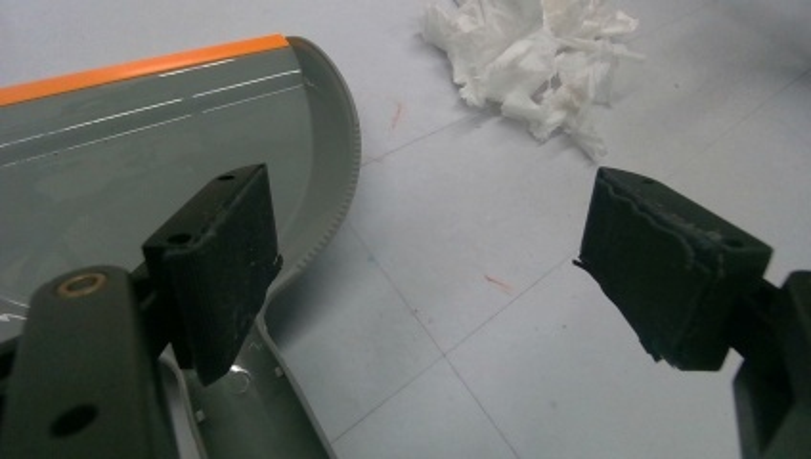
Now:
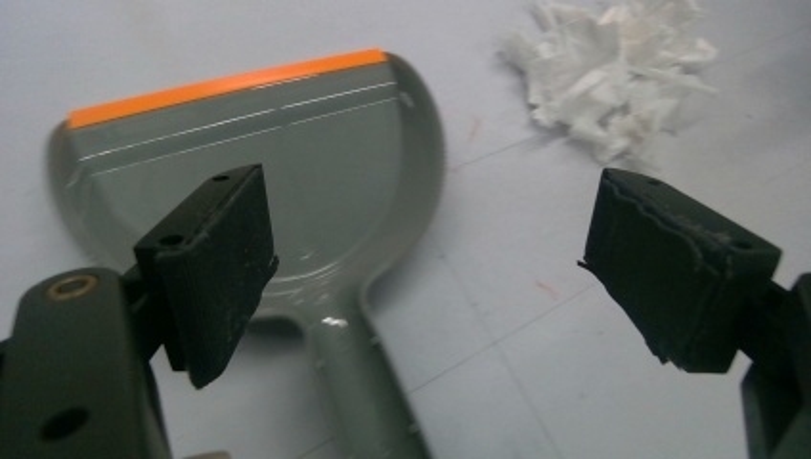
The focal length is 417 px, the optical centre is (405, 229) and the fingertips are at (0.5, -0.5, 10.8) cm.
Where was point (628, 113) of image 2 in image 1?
[560, 85]
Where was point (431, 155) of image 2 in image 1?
[346, 143]
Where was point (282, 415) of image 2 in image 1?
out of view
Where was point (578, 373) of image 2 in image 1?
[546, 379]
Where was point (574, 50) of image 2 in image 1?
[496, 21]
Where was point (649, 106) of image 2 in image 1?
[581, 74]
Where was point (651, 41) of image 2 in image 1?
[573, 9]
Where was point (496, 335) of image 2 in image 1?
[444, 345]
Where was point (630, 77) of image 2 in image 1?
[556, 48]
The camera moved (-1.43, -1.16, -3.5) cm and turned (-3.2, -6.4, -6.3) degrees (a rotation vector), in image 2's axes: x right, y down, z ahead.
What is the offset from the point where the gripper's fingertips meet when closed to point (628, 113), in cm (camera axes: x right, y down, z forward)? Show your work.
Match in image 1: (560, 85)
Lens distortion: small
Corrected for the turn = (560, 85) rotated by (3.2, 6.4, 6.3) degrees = (637, 72)
Shift in y = 72 − 113 = -41 px
Pixels from centre = 72 − 229 = -157 px
Depth = (focal length × move down − pixels from centre × move ahead) / shift = (417 × (-1.16) − (-157) × (-3.5)) / (-41) = (-483.72 − 549.5) / (-41) = -1033.22 / (-41) = 25.2 cm
Right of the camera = (x − centre x) × depth / focal length = (628 − 405) × 25.2 / 417 = 13.5 cm
Down from the camera = (y − centre y) × depth / focal length = (113 − 229) × 25.2 / 417 = -7.0 cm
Offset = (right, down, depth) − fingertips = (13.5, -7.0, 25.2) − (0.5, -0.5, 10.8) = (13.0, -6.5, 14.4) cm
Is that point where the fingertips would close? no
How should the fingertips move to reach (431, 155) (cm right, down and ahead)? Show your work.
Match in image 1: (346, 143)
Lens distortion: small
Corrected for the turn = (346, 143) rotated by (3.2, 6.4, 6.3) degrees = (404, 116)
Shift in y = 116 − 155 = -39 px
Pixels from centre = 116 − 229 = -113 px
Depth = (focal length × move down − pixels from centre × move ahead) / shift = (417 × (-1.16) − (-113) × (-3.5)) / (-39) = (-483.72 − 395.5) / (-39) = -879.22 / (-39) = 22.5 cm
Right of the camera = (x − centre x) × depth / focal length = (431 − 405) × 22.5 / 417 = 1.4 cm
Down from the camera = (y − centre y) × depth / focal length = (155 − 229) × 22.5 / 417 = -4.0 cm
Offset = (right, down, depth) − fingertips = (1.4, -4.0, 22.5) − (0.5, -0.5, 10.8) = (0.9, -3.5, 11.7) cm
Is that point where the fingertips would close? no
